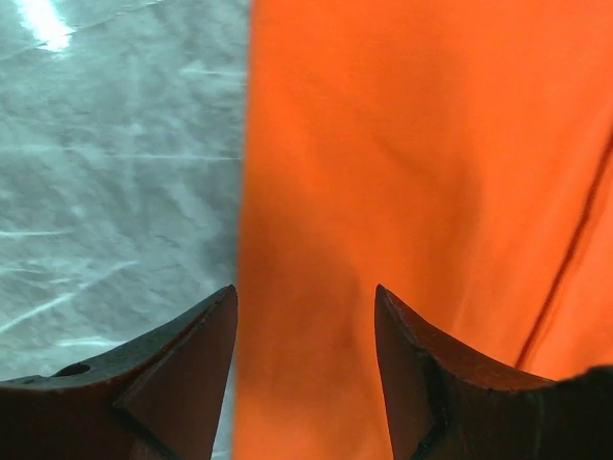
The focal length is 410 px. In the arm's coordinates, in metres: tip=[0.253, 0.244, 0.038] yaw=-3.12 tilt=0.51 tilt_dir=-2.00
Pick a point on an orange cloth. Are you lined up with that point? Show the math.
Orange cloth: pixel (445, 147)
Where the gripper would land: (291, 266)
Gap right in the image ~ 0.063 m
Gap up in the image ~ 0.048 m
Image right, in the arm's axes = (cos(yaw), sin(yaw)) = (cos(-3.12), sin(-3.12)) = (-1.000, -0.022)
Image up, in the arm's axes = (-sin(yaw), cos(yaw)) = (0.022, -1.000)
Move = gap right * image right + gap up * image up = 0.063 * (-1.000, -0.022) + 0.048 * (0.022, -1.000) = (-0.062, -0.049) m
Target = tip + move = (0.253, 0.244) + (-0.062, -0.049) = (0.191, 0.195) m
Length of the move = sqrt((-0.062)**2 + (-0.049)**2) = 0.079 m
Lined up (within 0.02 m)? 0.079 >= 0.02, so no
